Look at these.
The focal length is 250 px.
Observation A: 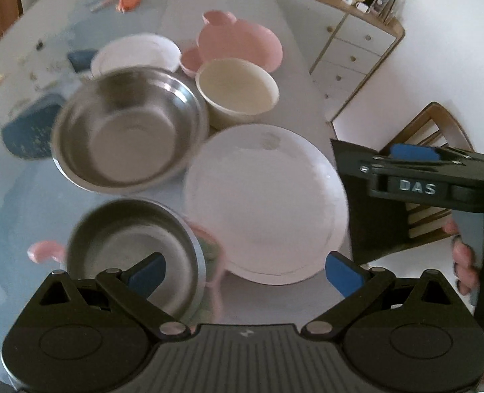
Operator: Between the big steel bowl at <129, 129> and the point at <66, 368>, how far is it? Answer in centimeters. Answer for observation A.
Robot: 32.8 centimeters
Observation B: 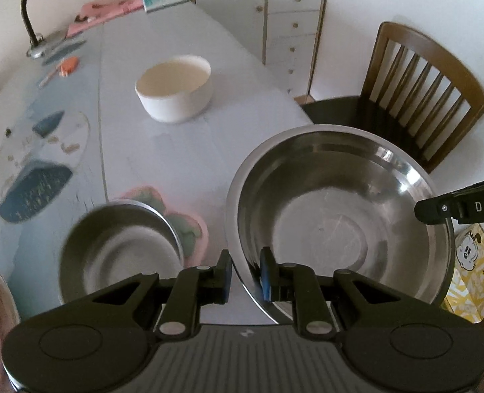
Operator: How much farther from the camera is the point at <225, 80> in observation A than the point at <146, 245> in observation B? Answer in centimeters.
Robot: 9.9 centimeters
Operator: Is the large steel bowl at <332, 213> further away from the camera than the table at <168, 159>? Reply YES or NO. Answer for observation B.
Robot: NO
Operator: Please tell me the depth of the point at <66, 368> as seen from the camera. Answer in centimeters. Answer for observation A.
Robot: 3.6 centimeters
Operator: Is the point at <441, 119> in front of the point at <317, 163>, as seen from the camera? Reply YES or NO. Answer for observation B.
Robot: NO
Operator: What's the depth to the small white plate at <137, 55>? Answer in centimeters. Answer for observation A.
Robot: 37.2 centimeters
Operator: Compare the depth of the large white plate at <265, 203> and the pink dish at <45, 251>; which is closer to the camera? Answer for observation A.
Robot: The pink dish
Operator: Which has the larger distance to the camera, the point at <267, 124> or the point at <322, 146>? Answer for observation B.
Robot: The point at <267, 124>
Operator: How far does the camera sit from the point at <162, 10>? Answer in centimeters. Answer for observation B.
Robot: 64.2 centimeters
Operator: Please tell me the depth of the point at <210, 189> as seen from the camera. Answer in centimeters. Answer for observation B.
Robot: 29.8 centimeters
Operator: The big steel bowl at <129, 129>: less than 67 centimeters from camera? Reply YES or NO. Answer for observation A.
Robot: YES
